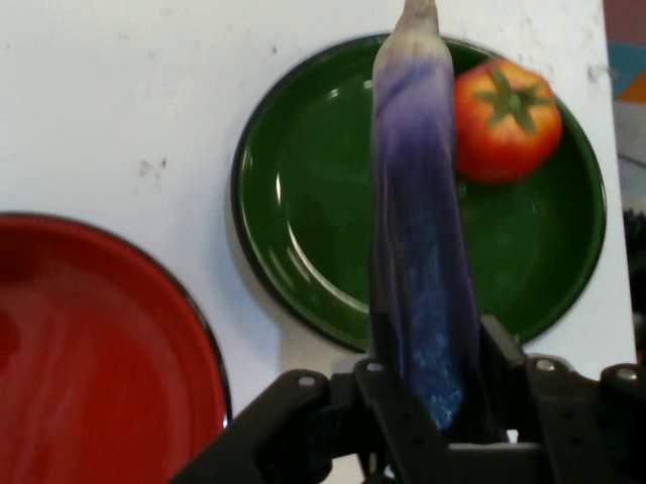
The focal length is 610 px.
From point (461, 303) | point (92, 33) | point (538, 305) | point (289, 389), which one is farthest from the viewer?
point (92, 33)

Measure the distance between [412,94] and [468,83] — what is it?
0.199 meters

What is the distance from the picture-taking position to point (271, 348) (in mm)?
359

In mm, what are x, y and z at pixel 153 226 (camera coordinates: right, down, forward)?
(-106, -9, 381)

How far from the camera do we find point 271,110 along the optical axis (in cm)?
37.9

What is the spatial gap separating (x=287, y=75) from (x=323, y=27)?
0.076 m

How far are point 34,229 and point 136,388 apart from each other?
10.4 centimetres

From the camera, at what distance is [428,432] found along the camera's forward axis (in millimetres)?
106

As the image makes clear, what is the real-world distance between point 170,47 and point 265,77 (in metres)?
0.070

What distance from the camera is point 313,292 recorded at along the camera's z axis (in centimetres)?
36.3

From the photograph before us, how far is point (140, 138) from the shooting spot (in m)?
0.401

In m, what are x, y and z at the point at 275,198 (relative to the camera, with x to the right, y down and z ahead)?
(-0.031, -0.027, 0.382)

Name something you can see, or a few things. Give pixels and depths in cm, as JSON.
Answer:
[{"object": "eggplant", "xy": [419, 233], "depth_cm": 17.0}, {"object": "green plate", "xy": [303, 222], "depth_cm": 38.3}, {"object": "tomato", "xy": [510, 120], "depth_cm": 35.4}]

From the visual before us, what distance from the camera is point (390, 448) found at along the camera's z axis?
0.335 ft

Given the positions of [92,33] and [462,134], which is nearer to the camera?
[462,134]

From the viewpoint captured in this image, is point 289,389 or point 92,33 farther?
point 92,33

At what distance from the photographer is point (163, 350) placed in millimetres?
347

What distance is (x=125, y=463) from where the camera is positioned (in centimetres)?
32.8
